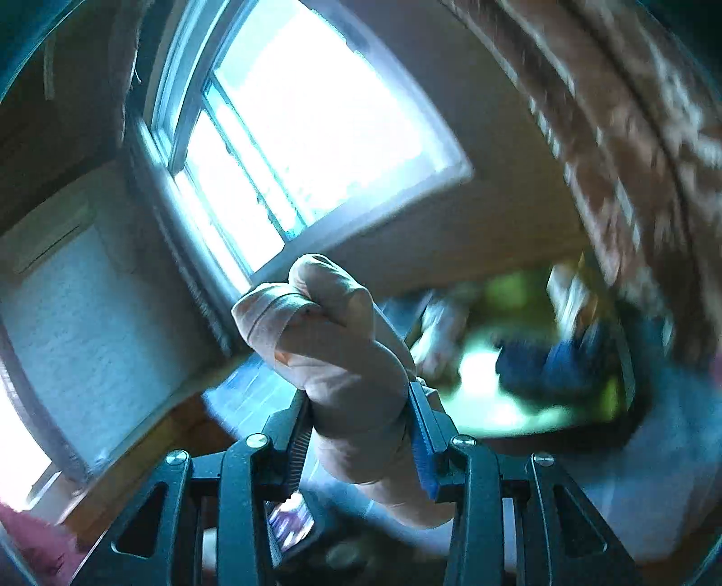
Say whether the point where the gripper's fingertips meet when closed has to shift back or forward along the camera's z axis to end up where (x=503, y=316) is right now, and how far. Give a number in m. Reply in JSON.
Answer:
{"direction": "forward", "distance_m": 0.237}

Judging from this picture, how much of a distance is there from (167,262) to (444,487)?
1.707 metres

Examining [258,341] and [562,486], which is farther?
[258,341]

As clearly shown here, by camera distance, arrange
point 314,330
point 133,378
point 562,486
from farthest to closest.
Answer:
point 133,378 > point 314,330 > point 562,486

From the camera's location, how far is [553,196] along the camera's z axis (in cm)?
36.4

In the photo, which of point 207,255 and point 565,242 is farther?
point 207,255

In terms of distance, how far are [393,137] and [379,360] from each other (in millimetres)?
628

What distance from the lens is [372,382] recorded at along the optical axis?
4.14 inches

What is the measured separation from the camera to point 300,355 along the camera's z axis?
0.105 metres

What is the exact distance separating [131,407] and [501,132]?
191.3cm

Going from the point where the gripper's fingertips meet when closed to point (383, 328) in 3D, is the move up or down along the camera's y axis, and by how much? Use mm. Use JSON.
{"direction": "up", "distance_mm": 29}

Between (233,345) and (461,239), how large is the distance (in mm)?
1269

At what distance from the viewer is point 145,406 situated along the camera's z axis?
1.171m

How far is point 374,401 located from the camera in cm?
10.5

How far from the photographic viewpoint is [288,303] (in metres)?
0.108

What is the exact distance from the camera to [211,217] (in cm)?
134.8

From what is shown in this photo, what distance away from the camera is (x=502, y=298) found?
1.289ft

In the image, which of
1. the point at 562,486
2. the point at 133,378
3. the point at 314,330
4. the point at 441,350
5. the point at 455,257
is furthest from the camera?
the point at 133,378

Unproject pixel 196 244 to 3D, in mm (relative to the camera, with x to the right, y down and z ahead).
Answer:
(-878, -365, 1261)

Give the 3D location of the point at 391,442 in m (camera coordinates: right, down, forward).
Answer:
(0.013, 0.055, 0.109)

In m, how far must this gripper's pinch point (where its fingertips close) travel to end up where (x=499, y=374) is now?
0.192

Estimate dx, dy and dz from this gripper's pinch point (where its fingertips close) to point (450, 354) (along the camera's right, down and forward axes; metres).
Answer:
(0.110, 0.017, 0.209)

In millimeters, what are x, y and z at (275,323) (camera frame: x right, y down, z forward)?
(-34, 4, 105)

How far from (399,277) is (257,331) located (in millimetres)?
572

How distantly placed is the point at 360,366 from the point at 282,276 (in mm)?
1022

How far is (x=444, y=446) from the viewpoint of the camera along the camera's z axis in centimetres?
7.9

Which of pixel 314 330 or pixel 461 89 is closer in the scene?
pixel 314 330
